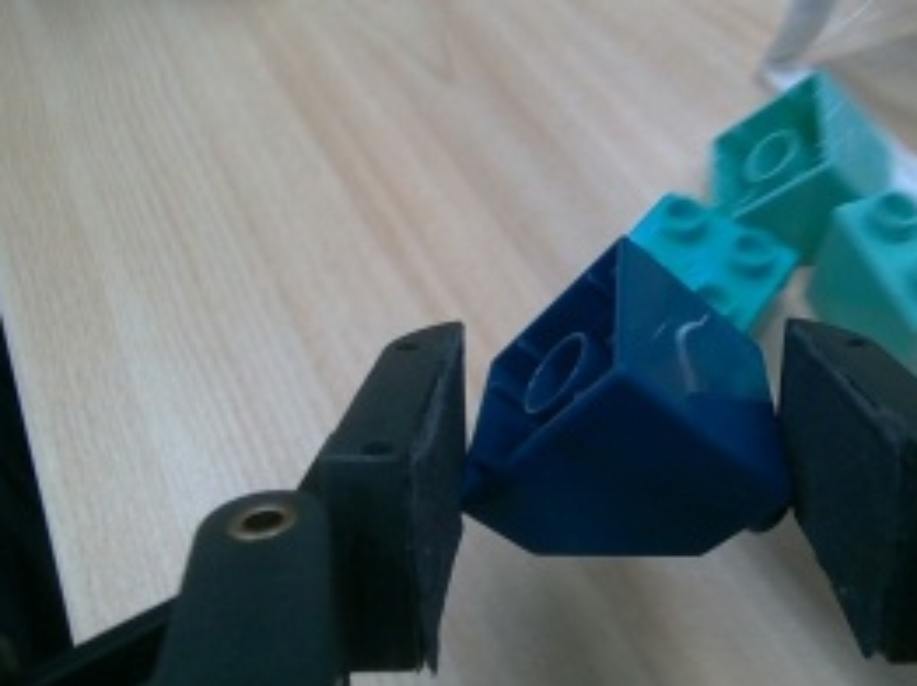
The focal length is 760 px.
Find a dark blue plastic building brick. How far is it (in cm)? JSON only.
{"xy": [617, 414], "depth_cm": 8.5}
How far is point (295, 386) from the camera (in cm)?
16.1
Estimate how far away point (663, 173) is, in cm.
19.6
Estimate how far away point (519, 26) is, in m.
0.233
